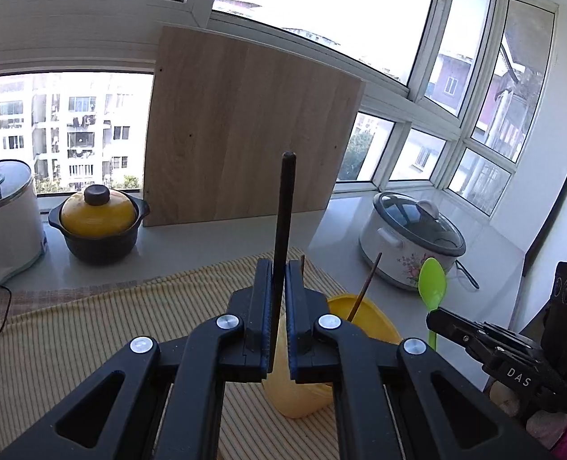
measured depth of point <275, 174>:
26in
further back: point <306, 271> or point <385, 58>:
point <385, 58>
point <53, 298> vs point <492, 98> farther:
point <492, 98>
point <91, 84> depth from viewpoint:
15in
